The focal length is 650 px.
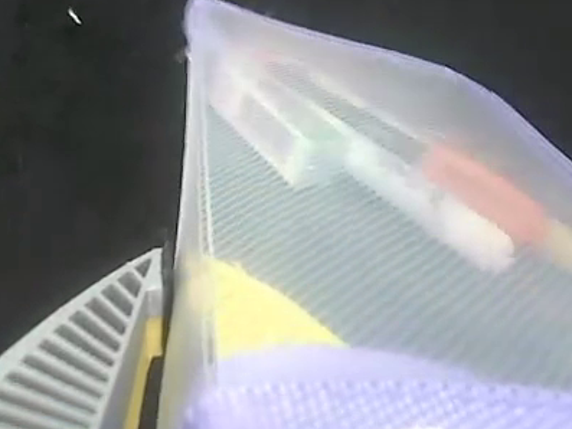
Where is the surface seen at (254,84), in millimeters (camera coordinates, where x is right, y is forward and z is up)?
(-12, 240, 48)

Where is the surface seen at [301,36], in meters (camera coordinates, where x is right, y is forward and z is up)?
(0.006, 0.253, 0.070)

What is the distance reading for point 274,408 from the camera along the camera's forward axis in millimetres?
91

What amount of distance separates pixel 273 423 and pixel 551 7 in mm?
253

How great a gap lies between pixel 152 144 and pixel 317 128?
6.4cm

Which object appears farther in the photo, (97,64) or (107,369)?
(97,64)

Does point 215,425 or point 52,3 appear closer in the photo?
point 215,425

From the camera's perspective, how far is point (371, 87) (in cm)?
25.5

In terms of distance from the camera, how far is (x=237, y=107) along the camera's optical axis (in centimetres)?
23.2

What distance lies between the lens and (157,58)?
248mm

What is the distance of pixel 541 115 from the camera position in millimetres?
283

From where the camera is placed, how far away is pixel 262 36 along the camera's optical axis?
9.71 inches

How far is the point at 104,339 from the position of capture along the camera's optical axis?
105mm

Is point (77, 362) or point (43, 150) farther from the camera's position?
point (43, 150)

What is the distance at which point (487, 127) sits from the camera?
26.7 cm

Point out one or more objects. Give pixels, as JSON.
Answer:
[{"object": "pouch", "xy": [405, 252]}]

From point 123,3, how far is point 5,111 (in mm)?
61

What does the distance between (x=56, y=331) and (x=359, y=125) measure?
6.59 inches
